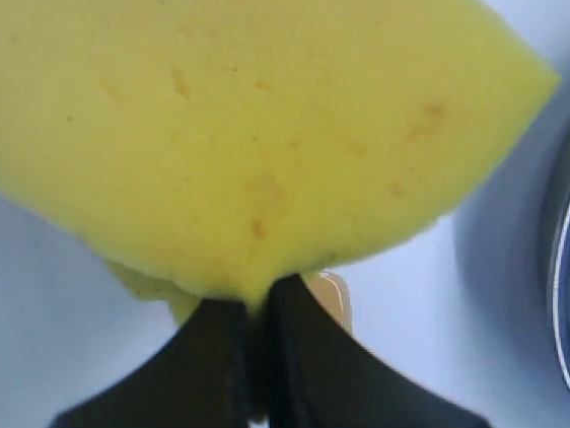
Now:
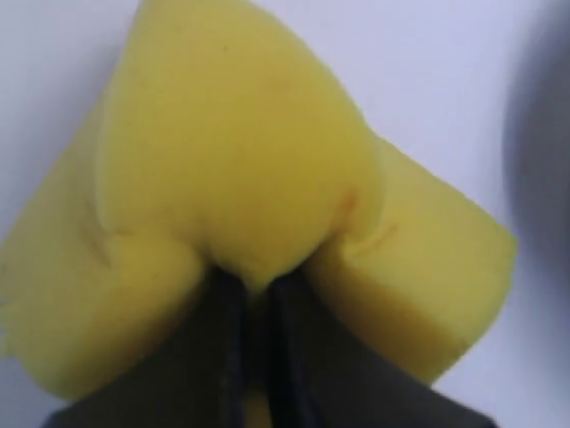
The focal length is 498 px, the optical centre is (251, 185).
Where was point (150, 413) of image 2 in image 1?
on the gripper
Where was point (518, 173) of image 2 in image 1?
[462, 278]
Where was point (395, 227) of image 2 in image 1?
hidden
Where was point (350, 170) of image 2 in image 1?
hidden
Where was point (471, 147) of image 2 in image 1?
[425, 264]
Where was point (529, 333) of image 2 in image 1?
[482, 389]
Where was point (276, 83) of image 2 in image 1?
hidden
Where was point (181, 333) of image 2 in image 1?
on the gripper
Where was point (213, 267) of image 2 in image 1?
moved
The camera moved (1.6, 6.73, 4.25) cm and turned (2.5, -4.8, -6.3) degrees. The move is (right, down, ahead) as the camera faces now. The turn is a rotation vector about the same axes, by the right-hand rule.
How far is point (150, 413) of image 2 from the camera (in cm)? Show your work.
In image 1: it moves with the camera, so can't triangulate
Depth by eye ≈ 5.7 cm
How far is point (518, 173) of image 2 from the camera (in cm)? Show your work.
In image 1: (462, 278)
Lens distortion: small
Without the rotation = (462, 278) rotated by (-2.5, 4.8, 6.3) degrees = (502, 331)
Shift in y = 331 - 173 = 158 px
Pixels from centre = 331 - 185 = 146 px
Depth = (focal length · move down - pixels from centre · move ahead) / shift = (498 · 6.73 - 146 · 4.25) / 158 = (3351.54 - 620.5) / 158 = 2731.04 / 158 = 17.3 cm
